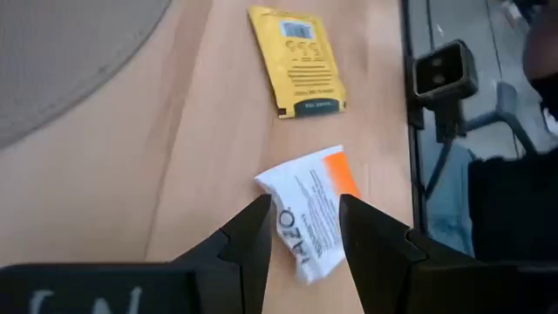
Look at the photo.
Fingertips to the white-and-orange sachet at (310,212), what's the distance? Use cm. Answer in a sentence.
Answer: The gap from the gripper tips to the white-and-orange sachet at (310,212) is around 5.5 centimetres.
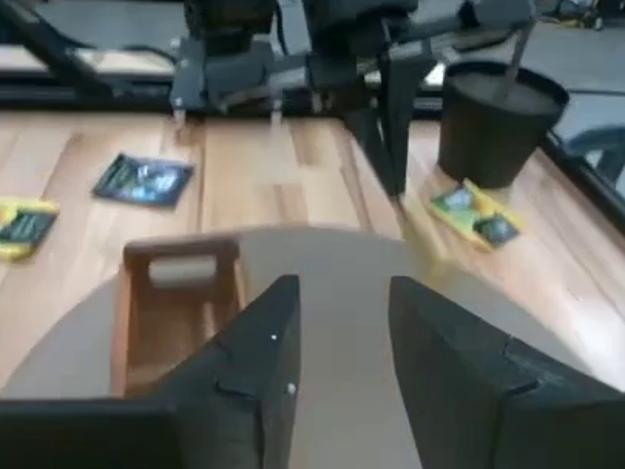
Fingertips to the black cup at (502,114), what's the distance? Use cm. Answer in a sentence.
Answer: The gap from the gripper tips to the black cup at (502,114) is around 38.5 centimetres.
